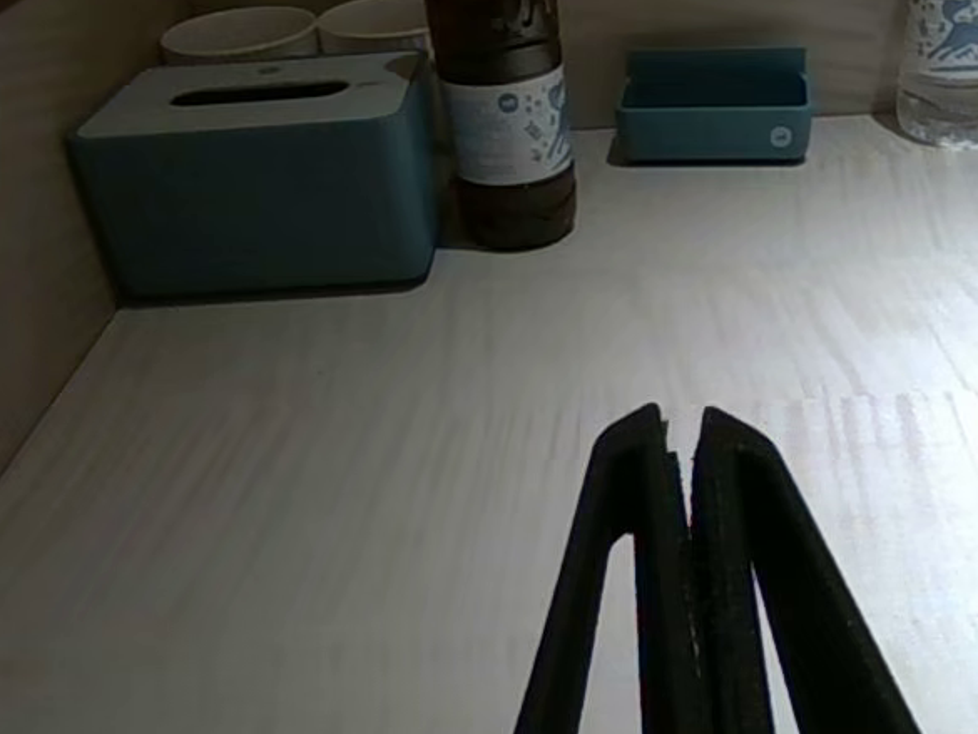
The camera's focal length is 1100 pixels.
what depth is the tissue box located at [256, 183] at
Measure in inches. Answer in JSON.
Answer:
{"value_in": 20.4}
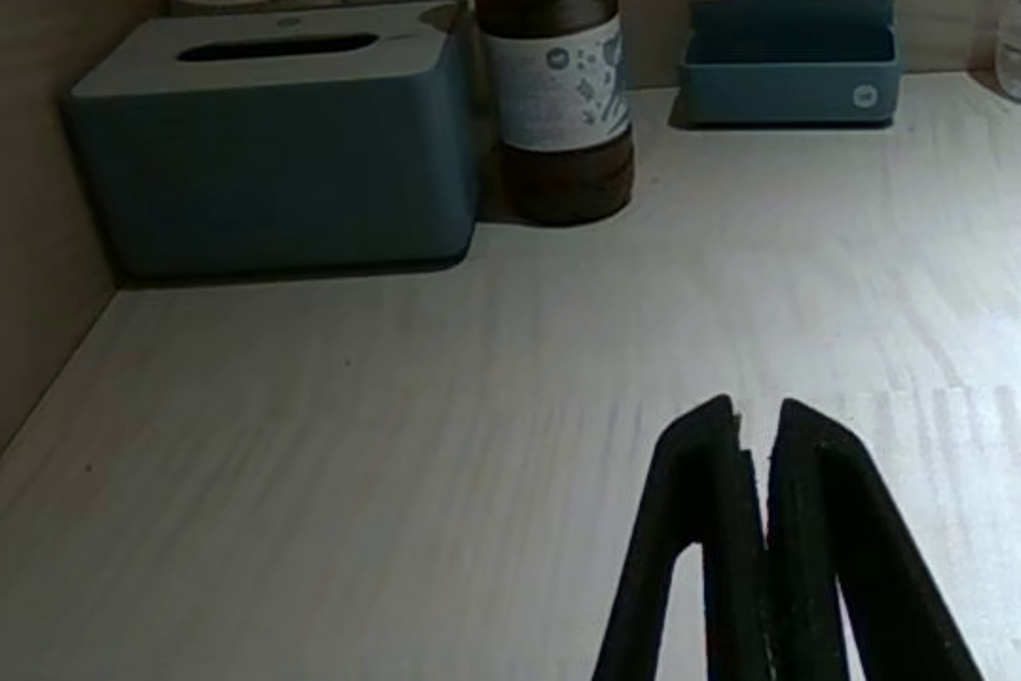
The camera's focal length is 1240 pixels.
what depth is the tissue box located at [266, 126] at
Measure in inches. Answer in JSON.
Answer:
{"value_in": 20.2}
